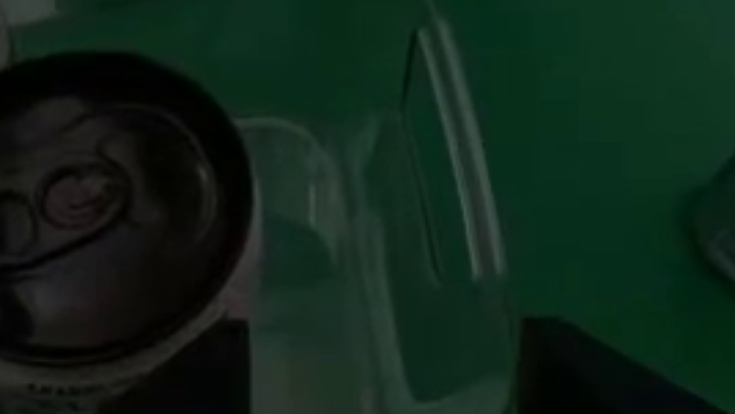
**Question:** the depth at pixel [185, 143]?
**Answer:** 140 millimetres

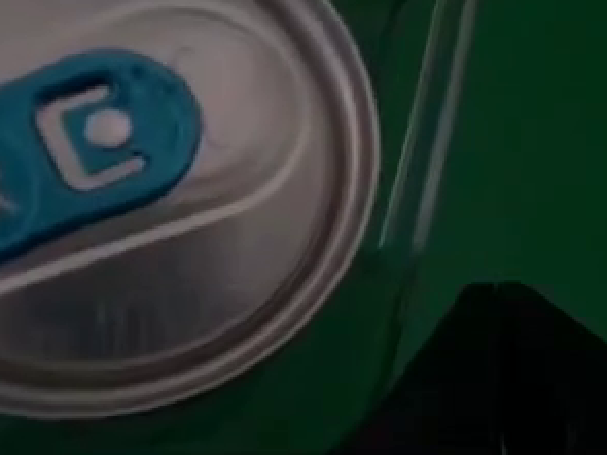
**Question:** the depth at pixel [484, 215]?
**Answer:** 227 millimetres

